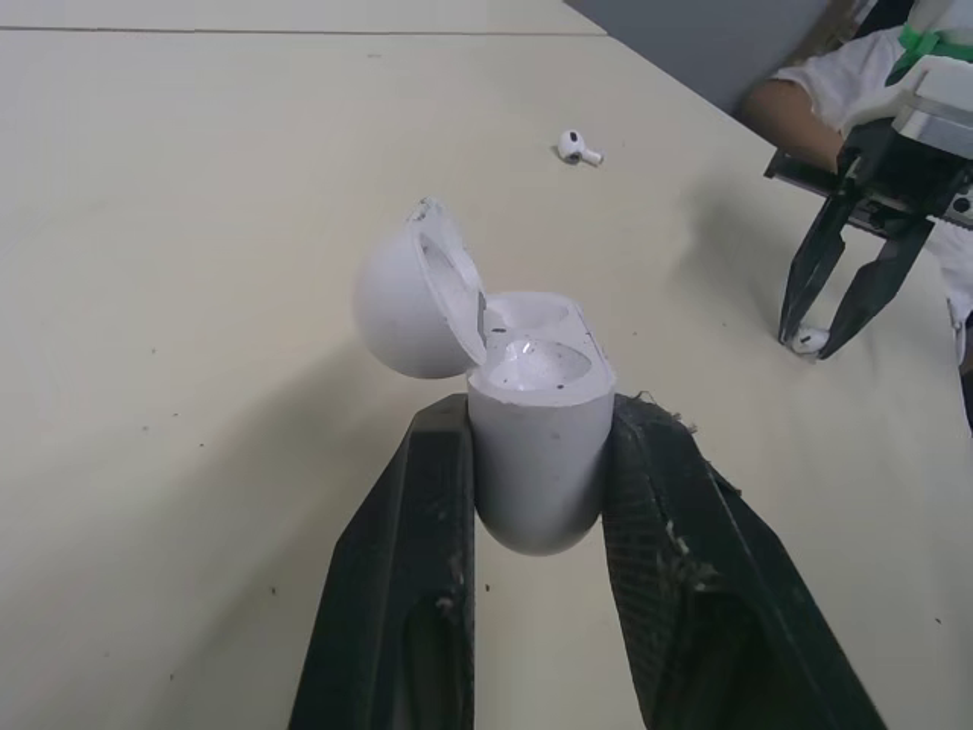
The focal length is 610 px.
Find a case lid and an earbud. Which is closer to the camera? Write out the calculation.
Case lid: at (417, 307), depth ~ 8.0 cm
Earbud: at (572, 151), depth ~ 31.8 cm
Depths: 8.0 < 31.8
Closer: case lid
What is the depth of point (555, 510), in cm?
8.1
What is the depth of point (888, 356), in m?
0.333
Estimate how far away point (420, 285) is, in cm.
7.9
